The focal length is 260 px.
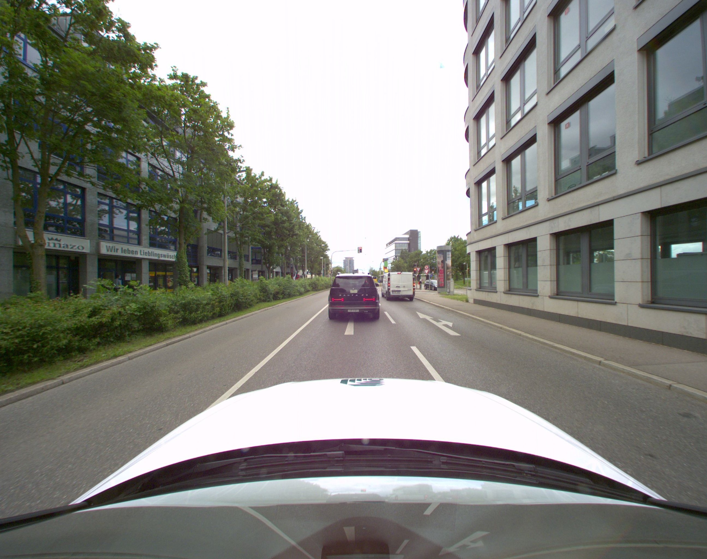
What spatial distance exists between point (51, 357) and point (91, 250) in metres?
14.7

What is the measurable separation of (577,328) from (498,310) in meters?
3.78

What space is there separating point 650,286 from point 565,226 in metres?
2.67

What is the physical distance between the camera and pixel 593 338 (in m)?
5.99

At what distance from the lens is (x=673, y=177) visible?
16.8 ft

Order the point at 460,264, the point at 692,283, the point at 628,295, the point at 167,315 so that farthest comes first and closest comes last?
1. the point at 460,264
2. the point at 167,315
3. the point at 628,295
4. the point at 692,283

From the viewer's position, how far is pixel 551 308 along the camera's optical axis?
8476 mm

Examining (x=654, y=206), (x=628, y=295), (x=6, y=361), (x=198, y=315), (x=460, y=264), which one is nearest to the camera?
(x=6, y=361)

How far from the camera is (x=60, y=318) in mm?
4844

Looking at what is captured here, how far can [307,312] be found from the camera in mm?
11998

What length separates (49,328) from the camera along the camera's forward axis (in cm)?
461

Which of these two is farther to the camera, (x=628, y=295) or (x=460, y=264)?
(x=460, y=264)

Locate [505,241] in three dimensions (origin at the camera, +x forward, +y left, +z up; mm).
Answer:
(11097, -6151, 1495)

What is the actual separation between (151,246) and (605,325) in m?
25.9

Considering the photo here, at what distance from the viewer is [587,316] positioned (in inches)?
281

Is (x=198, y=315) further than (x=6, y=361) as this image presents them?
Yes

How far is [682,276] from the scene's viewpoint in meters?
5.23

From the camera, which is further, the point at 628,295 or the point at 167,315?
the point at 167,315

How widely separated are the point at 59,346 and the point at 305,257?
166 feet

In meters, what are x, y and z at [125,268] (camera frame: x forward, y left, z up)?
(20.45, 18.06, 0.68)

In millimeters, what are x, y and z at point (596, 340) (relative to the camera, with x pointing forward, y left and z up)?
(5792, -5206, -1354)

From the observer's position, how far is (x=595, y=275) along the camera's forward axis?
717 centimetres

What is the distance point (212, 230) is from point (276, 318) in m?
22.6
